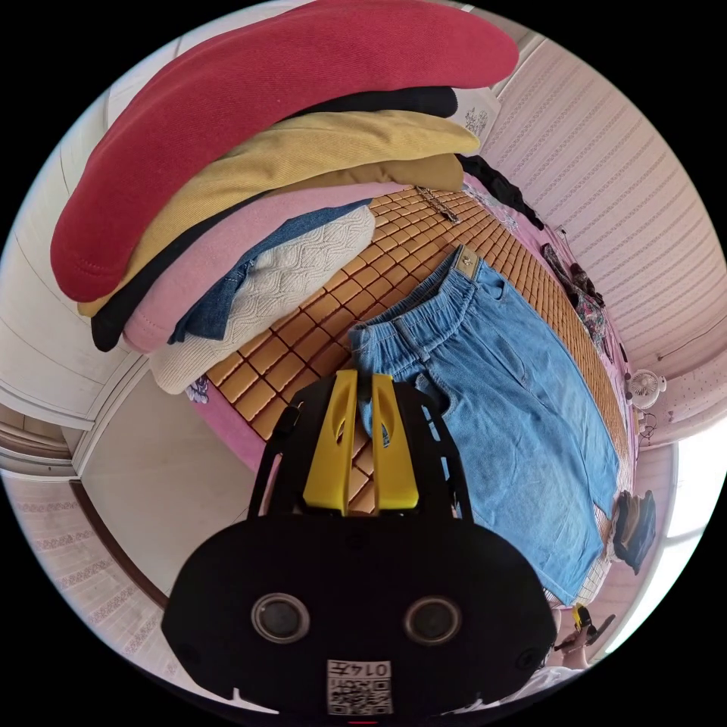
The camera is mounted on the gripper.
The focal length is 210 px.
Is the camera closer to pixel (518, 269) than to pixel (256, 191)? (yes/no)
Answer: No
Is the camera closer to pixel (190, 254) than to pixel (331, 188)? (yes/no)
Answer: Yes
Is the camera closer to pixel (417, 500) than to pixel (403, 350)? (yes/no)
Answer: Yes
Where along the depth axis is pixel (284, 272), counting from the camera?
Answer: 0.197 m
